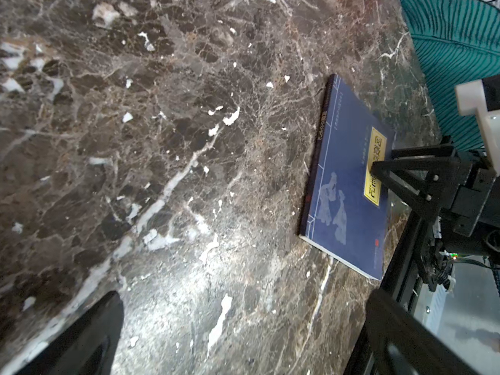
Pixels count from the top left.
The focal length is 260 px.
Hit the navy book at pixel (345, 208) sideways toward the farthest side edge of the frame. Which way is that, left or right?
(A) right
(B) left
B
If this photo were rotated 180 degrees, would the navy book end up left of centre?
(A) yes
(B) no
A
